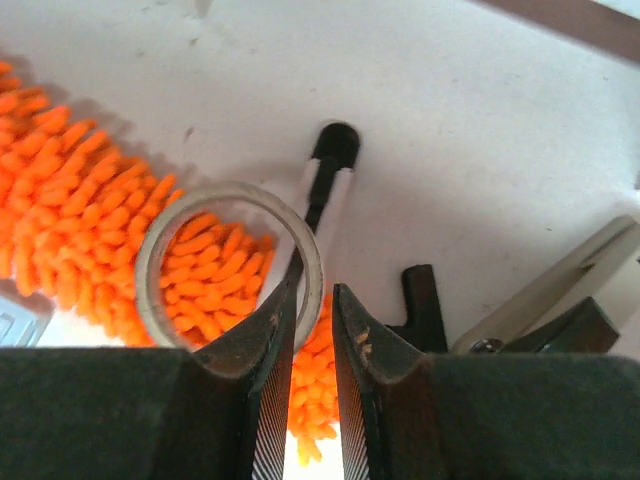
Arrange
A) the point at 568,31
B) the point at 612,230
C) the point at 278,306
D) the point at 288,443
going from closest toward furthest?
the point at 278,306, the point at 288,443, the point at 612,230, the point at 568,31

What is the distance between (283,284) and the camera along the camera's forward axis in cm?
14.0

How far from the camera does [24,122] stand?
21.2 centimetres

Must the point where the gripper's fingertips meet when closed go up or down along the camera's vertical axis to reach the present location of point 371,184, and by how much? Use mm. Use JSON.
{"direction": "up", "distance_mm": 56}

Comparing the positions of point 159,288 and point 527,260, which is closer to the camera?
point 159,288

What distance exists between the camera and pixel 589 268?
236 mm

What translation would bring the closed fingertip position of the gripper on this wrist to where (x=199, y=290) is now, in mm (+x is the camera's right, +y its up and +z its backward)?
(-60, -6, -54)

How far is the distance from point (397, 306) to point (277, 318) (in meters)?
0.15

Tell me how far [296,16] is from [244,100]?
6.9cm

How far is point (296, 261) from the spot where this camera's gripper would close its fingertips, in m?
0.07

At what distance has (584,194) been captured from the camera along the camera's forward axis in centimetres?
26.0

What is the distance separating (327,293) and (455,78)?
168 millimetres

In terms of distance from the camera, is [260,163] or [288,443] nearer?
[288,443]

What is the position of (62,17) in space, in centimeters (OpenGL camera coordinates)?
(-16.8, 14.8, -25.7)

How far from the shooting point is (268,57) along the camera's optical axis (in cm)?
26.0

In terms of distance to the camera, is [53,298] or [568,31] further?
[568,31]

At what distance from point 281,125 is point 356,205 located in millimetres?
71

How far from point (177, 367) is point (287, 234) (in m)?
0.19

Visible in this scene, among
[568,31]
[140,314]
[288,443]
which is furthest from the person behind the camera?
[568,31]

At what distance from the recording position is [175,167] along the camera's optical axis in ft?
0.82

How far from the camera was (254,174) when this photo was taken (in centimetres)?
25.1

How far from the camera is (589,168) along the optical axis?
0.26 meters

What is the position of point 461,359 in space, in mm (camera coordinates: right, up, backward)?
(13, -10, -35)

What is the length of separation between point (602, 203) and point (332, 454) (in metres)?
0.24

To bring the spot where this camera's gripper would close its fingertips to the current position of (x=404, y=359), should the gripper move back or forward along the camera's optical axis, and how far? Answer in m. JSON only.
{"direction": "back", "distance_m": 0.071}

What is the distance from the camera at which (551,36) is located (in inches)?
10.71

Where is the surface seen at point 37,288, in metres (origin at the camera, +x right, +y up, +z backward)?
(-0.154, -0.024, -0.215)
